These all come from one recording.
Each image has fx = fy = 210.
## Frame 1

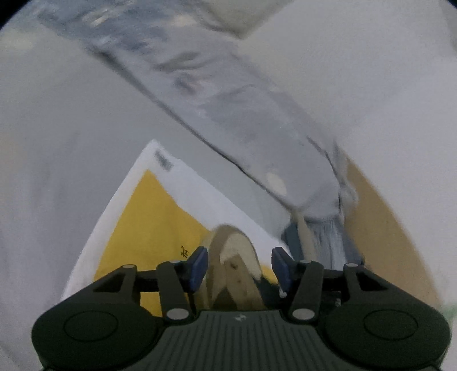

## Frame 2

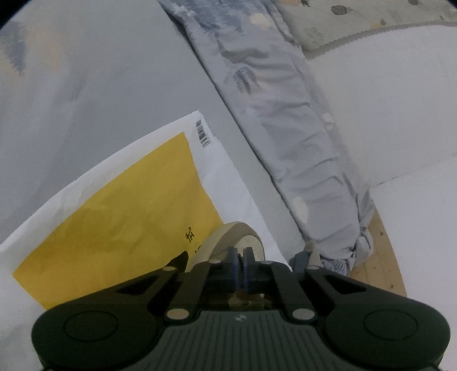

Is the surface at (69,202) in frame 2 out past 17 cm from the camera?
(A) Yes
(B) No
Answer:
B
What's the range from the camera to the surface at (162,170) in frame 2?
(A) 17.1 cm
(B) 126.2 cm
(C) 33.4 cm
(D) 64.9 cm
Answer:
A
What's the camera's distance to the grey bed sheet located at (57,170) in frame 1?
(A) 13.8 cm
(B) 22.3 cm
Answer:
A
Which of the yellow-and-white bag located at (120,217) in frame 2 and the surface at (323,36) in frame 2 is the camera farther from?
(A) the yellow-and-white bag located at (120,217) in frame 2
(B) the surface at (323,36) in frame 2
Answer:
B
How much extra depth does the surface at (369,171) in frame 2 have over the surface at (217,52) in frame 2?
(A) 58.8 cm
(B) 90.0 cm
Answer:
B
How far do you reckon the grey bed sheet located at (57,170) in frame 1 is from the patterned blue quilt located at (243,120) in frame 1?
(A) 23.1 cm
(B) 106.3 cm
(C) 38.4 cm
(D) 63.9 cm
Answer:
D
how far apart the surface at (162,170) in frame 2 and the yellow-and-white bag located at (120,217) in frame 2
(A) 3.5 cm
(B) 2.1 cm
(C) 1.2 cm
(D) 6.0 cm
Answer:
D
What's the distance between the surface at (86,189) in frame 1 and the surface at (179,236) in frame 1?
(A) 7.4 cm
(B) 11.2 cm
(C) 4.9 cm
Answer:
B
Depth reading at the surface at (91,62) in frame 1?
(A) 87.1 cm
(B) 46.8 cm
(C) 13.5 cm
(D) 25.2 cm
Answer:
D
